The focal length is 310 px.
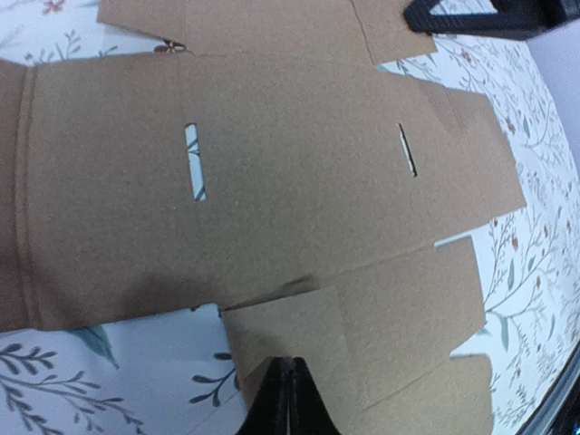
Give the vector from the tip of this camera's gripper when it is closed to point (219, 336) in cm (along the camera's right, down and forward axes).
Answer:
(-2.3, -1.1, 0.4)

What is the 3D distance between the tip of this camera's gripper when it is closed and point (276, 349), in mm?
11

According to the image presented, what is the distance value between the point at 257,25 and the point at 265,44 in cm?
1.3

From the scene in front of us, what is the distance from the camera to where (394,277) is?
0.429ft

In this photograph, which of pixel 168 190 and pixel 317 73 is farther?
pixel 317 73

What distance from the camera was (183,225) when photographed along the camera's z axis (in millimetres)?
100

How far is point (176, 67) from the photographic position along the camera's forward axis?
11.1cm

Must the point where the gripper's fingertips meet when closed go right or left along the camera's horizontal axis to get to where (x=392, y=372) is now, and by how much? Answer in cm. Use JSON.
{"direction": "right", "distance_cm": 4.7}

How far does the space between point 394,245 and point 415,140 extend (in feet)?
0.21

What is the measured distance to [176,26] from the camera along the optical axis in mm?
115

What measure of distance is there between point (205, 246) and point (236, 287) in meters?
0.02

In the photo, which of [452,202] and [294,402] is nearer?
[294,402]

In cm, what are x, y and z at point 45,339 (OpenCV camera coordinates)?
(-7.8, 4.1, 7.3)

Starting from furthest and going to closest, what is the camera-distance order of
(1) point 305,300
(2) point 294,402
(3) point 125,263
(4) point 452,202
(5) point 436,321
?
(4) point 452,202
(5) point 436,321
(1) point 305,300
(3) point 125,263
(2) point 294,402

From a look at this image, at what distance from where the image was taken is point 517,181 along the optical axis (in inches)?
8.15

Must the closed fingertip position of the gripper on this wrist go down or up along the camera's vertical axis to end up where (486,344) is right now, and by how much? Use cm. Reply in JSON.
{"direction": "down", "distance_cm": 2.9}

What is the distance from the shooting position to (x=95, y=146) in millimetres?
93

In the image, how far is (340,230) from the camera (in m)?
0.12

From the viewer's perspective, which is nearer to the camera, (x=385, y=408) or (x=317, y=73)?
(x=385, y=408)

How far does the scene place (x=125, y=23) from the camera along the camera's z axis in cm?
10.5

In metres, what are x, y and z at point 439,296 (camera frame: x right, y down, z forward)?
(0.078, 0.043, 0.141)

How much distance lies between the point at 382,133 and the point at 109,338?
14.7 centimetres

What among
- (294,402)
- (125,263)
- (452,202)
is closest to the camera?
(294,402)

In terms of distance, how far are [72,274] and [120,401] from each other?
45 millimetres

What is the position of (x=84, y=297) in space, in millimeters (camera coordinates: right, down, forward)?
(-65, 27, 82)

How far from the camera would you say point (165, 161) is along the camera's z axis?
102mm

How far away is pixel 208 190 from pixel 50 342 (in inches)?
3.02
